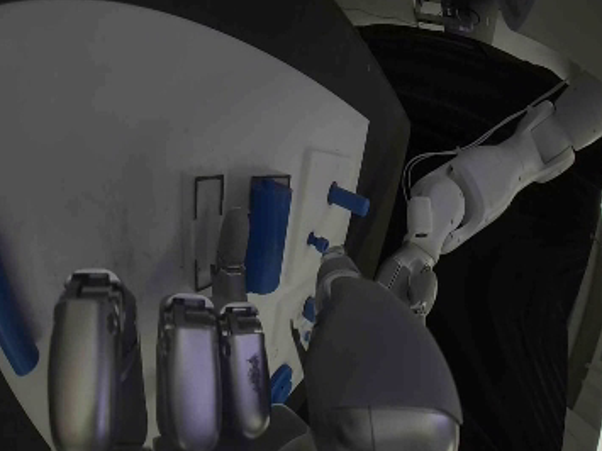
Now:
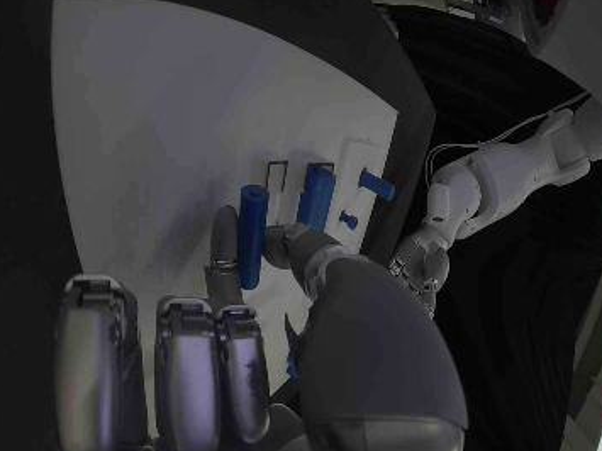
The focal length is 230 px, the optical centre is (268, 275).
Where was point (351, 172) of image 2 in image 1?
[318, 186]
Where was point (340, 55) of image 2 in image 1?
[294, 50]
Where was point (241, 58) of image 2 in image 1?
[156, 50]
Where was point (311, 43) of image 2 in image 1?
[254, 33]
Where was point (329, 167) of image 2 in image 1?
[284, 179]
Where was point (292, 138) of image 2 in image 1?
[234, 147]
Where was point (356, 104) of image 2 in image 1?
[319, 108]
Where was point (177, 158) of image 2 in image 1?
[74, 180]
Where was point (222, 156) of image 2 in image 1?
[136, 174]
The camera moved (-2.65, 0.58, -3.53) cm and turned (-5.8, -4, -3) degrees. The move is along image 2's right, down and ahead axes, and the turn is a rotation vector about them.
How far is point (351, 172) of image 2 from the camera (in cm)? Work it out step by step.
Match in image 1: (318, 186)
Lens distortion: too large to triangulate
Depth ≈ 24.0 cm
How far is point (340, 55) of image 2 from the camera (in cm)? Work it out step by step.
Match in image 1: (294, 50)
Lens distortion: too large to triangulate
Depth ≈ 16.2 cm
